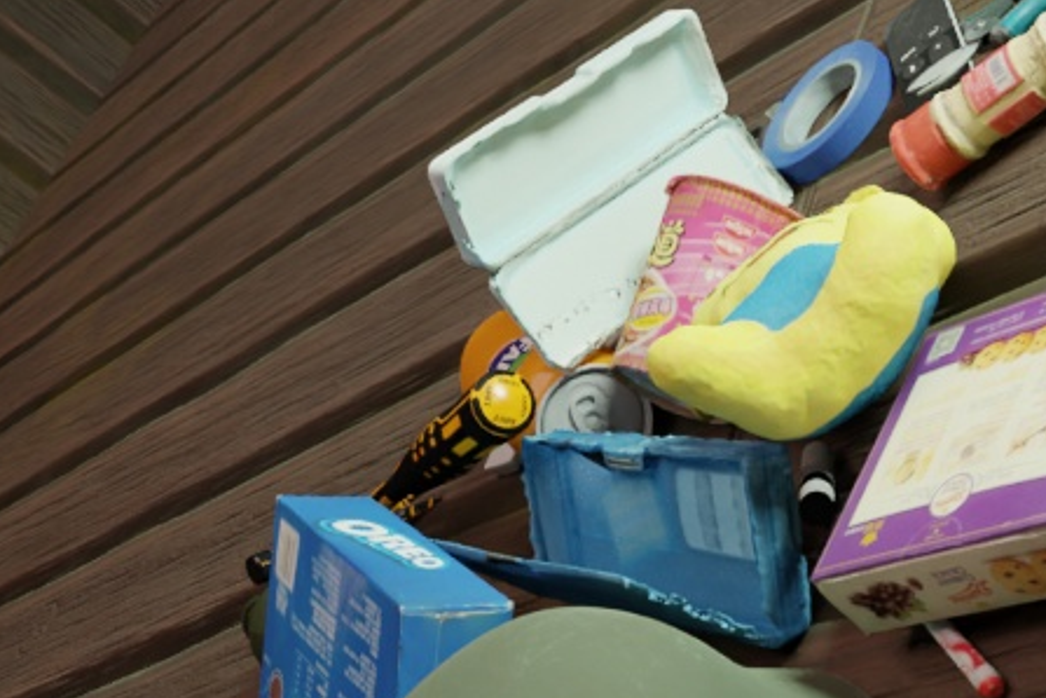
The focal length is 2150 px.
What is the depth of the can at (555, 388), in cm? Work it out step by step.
Opposite edges: (459, 389), (643, 391)
Physical span parallel to the image plane ≈ 10.4 cm
Span in pixels = √((643 − 459)² + (391 − 389)²) = 184 px
Distance = focal length × physical span / span in pixels = 2150 × 10.4 / 184 = 121.5 cm
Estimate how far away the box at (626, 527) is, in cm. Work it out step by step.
Opposite edges: (444, 543), (809, 627)
Physical span parallel to the image plane ≈ 17.9 cm
Span in pixels = √((809 − 444)² + (627 − 543)²) = 375 px
Distance = focal length × physical span / span in pixels = 2150 × 17.9 / 375 = 102.6 cm
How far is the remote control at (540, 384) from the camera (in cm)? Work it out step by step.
Opposite edges: (498, 311), (504, 472)
Physical span parallel to the image plane ≈ 10.0 cm
Span in pixels = √((504 − 498)² + (472 − 311)²) = 161 px
Distance = focal length × physical span / span in pixels = 2150 × 10.0 / 161 = 133.5 cm
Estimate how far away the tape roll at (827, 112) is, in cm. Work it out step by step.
Opposite edges: (883, 51), (778, 171)
Physical span parallel to the image plane ≈ 9.4 cm
Span in pixels = √((883 − 778)² + (171 − 51)²) = 159 px
Distance = focal length × physical span / span in pixels = 2150 × 9.4 / 159 = 127.1 cm
